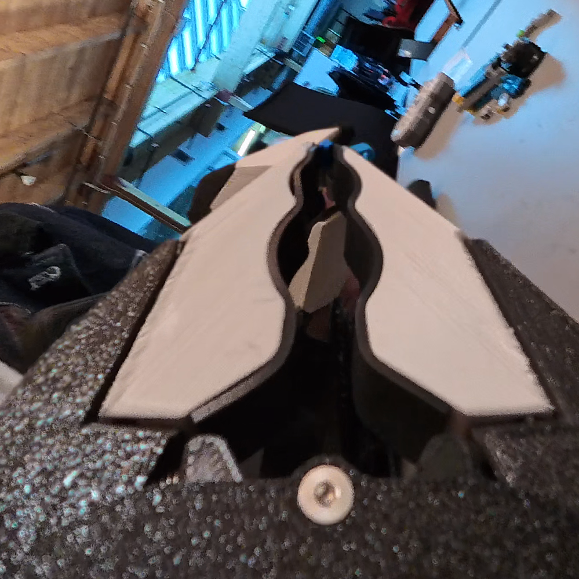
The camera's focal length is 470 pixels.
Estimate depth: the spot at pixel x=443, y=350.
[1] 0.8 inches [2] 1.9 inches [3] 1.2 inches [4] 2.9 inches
[4]
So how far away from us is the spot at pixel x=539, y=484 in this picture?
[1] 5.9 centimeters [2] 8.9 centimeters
[1]
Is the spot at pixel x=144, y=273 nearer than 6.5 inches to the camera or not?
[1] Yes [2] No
[1]
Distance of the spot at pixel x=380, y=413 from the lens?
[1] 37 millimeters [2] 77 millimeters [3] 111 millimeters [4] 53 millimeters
[2]
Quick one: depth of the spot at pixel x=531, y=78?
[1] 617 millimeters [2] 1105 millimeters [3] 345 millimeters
[3]
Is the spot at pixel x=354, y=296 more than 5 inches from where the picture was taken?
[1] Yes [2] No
[1]
